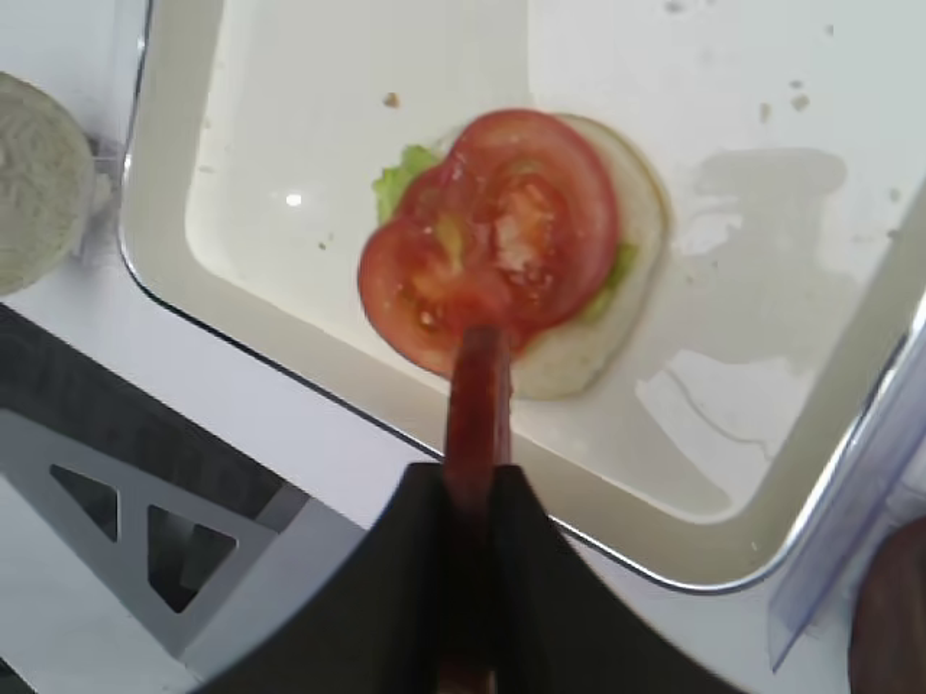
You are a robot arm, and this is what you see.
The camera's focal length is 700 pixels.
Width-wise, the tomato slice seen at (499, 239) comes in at 62 mm.
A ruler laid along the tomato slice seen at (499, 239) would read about 90 mm.
